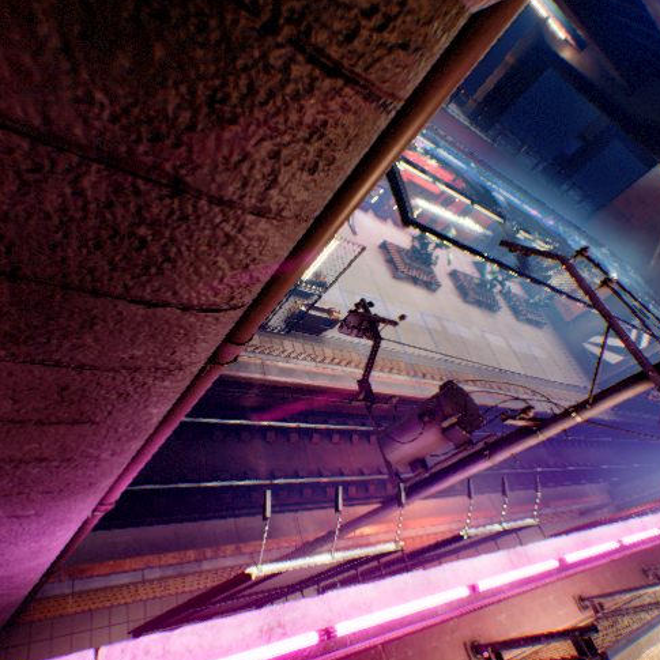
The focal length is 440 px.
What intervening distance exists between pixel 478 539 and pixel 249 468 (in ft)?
23.8

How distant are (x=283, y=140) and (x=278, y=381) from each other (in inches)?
572

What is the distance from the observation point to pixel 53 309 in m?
1.20

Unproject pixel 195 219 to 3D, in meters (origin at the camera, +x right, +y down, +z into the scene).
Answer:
(-0.35, -0.28, 1.10)

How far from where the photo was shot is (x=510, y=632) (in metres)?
4.94

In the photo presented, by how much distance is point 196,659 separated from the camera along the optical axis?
3.60 meters

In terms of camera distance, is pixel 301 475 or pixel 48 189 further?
pixel 301 475

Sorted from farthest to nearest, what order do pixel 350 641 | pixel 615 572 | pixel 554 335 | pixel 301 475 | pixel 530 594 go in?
pixel 554 335
pixel 301 475
pixel 615 572
pixel 530 594
pixel 350 641

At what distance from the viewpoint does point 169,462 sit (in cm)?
1227

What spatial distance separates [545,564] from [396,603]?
2.68 meters

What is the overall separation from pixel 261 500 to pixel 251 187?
44.9 feet

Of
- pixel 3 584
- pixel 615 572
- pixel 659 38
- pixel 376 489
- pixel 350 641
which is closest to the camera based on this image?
pixel 3 584

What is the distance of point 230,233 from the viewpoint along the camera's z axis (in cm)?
118

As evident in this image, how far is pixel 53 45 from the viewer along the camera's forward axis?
730mm

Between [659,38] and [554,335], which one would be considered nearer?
[659,38]

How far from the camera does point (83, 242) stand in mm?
1053

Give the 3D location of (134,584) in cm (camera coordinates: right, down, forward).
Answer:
(-421, 544, 890)

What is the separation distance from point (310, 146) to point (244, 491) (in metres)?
13.5

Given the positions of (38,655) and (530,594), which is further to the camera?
(38,655)

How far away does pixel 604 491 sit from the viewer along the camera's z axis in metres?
25.6

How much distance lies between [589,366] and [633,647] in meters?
32.7

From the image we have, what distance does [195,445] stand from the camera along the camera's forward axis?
42.9 ft

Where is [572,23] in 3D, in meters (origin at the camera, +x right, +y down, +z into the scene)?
(12.88, -16.39, 24.73)
